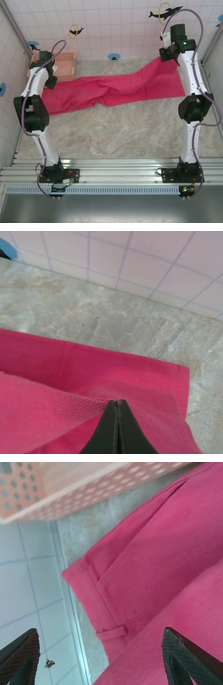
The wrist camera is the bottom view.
Measured left/right from the fingertips, the waistband at (88, 601) sits 1.5 cm left.
The waistband at (88, 601) appears at a camera distance of 26.7 cm.
